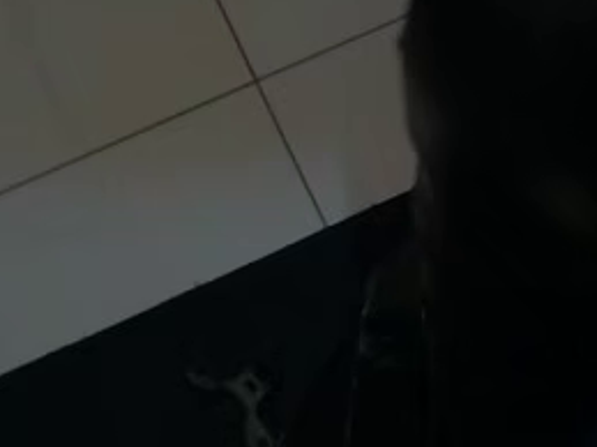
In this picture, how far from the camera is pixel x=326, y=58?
About 909 mm.

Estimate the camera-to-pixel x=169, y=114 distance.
Approximately 911 mm.

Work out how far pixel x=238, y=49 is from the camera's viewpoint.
926 mm.

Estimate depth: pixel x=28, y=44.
That's 953 mm.

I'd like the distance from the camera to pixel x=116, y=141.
Pixel x=116, y=141 sits about 911 mm away.

